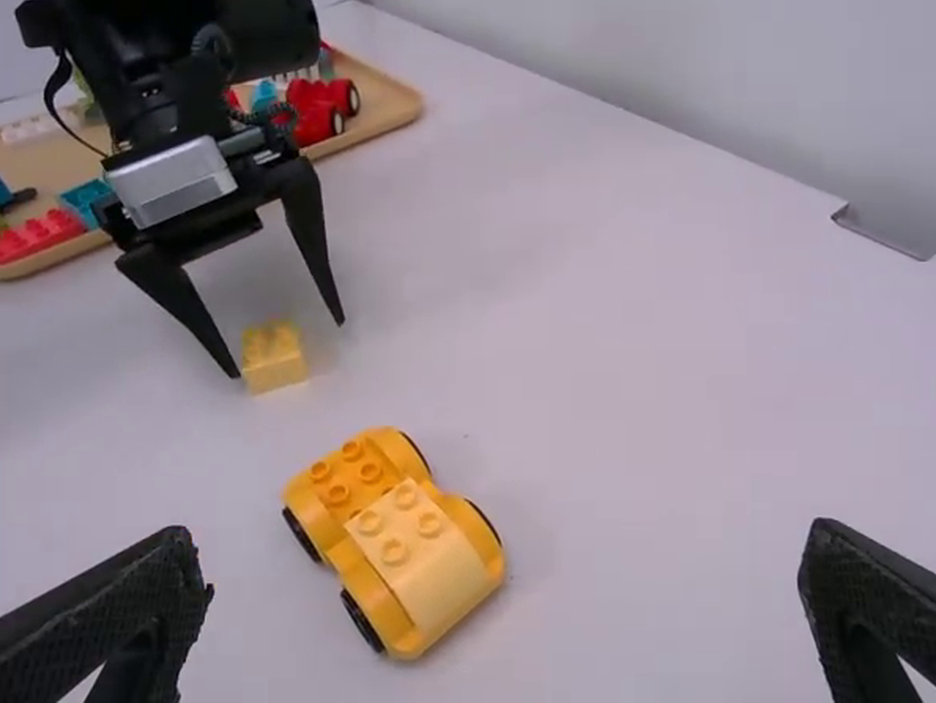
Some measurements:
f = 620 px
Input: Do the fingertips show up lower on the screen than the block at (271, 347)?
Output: Yes.
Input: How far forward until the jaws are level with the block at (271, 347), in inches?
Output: Roughly 8.8 inches ahead of the tips.
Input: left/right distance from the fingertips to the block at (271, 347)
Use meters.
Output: 0.123 meters to the left.
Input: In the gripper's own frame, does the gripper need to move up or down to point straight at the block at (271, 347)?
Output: Shift down.
